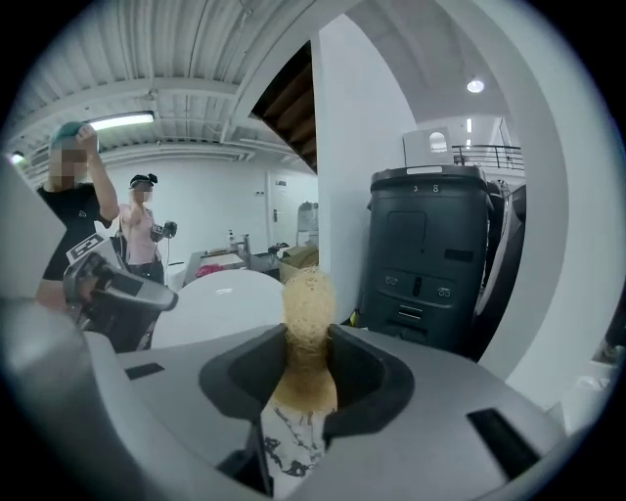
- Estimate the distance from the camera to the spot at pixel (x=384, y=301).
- about 0.64m
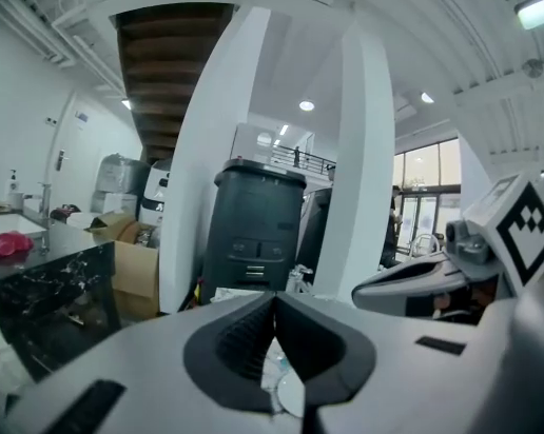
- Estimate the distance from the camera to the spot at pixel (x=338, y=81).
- about 3.56m
